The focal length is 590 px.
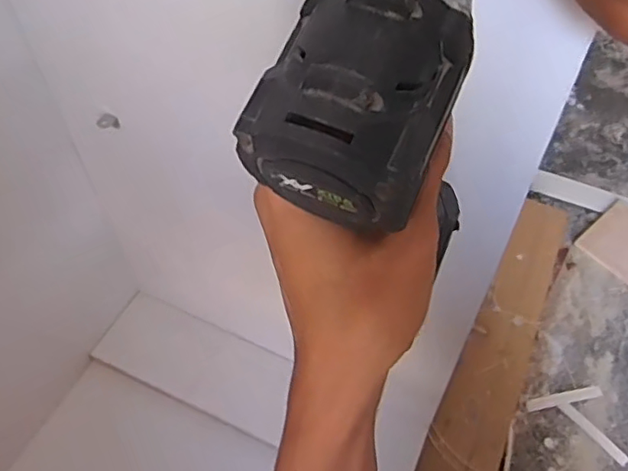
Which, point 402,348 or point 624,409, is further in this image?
point 624,409

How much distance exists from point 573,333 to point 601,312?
0.077 metres

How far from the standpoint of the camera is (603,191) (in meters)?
1.167

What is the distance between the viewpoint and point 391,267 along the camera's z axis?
23.3 centimetres

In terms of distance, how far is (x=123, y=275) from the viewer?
0.864 meters

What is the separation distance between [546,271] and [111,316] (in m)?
0.716

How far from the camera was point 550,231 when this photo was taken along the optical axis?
105.1cm

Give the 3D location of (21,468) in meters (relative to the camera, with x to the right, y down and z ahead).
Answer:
(-0.351, 0.278, 0.768)

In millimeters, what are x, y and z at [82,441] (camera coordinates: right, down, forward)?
(-285, 254, 785)

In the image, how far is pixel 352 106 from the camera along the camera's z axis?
177mm

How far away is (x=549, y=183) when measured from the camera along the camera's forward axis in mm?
1206

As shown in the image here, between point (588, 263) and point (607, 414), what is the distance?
278 millimetres

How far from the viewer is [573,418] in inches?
36.62

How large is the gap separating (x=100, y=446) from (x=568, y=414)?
68.0 cm

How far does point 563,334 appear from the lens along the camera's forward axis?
3.315ft

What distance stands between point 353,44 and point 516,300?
2.978ft

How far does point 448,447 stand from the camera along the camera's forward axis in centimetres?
84.7

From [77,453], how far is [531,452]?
0.636 metres

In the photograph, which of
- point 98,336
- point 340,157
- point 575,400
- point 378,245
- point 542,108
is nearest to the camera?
point 340,157

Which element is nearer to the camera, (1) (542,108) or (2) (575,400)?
(1) (542,108)

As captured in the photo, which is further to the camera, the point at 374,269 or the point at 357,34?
the point at 374,269

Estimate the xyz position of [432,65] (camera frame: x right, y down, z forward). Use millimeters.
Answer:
(39, -56, 190)

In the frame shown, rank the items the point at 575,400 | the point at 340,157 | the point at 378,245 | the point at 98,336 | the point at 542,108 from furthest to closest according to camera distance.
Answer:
1. the point at 575,400
2. the point at 98,336
3. the point at 542,108
4. the point at 378,245
5. the point at 340,157
